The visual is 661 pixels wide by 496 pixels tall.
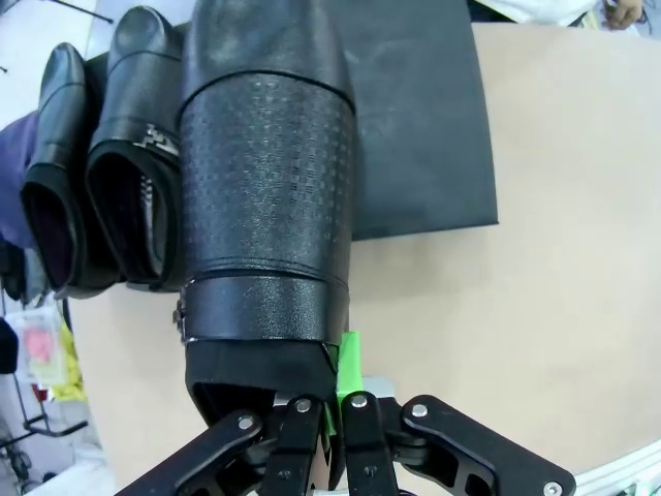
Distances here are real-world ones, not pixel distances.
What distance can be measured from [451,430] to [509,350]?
0.333 meters

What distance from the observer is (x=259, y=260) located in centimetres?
11.4

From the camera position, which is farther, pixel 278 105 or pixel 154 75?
pixel 154 75

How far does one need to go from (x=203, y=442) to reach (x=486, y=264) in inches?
13.88

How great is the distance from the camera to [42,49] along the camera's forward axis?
4.503 feet

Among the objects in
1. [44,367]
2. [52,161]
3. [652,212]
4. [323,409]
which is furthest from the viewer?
[44,367]

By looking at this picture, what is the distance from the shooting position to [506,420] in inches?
14.62

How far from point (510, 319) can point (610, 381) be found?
0.177 metres

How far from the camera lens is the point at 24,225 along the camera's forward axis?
0.754 m

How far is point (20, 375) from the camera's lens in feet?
4.059

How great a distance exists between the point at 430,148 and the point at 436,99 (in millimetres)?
45

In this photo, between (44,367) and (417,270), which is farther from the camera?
(44,367)

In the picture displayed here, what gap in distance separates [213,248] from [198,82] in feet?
0.206

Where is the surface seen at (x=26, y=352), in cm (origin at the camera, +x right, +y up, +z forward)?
(-139.4, -44.5, 123.9)

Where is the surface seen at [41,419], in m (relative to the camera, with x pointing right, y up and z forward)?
(-1.580, -0.889, 1.432)

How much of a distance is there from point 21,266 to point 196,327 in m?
1.815

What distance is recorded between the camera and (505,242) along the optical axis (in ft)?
1.237

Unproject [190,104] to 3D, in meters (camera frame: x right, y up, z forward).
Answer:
(-0.053, 0.056, 0.124)

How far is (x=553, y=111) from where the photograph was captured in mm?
373

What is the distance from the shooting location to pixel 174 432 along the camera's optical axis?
412 millimetres

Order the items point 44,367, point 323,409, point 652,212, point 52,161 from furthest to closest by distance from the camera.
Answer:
point 44,367, point 652,212, point 52,161, point 323,409

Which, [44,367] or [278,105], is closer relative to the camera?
[278,105]

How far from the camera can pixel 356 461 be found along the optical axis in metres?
0.082
